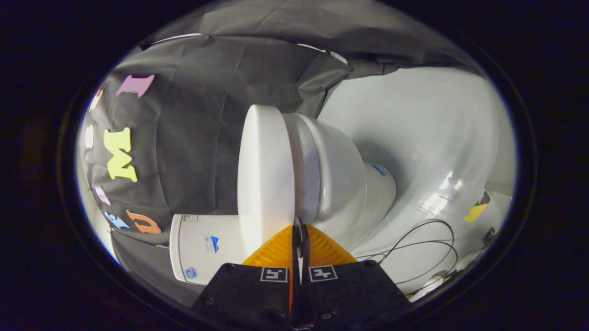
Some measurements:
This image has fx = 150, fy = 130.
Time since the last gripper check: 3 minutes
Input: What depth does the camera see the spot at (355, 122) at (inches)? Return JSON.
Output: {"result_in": 24.6}
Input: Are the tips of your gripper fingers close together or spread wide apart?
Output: The tips of my gripper fingers are close together.
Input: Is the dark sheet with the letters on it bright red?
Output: No, it's black or dark grey.
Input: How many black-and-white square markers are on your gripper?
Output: There are two square markers on my gripper.
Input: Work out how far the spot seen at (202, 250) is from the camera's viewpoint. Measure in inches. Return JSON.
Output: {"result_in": 13.4}
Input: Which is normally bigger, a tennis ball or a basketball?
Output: A basketball.
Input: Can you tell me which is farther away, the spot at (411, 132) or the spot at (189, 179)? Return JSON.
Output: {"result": "spot at (189, 179)"}
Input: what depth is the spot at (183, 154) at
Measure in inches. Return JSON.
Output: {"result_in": 28.6}
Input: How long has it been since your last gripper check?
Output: It has been 3 minutes since the last gripper check.
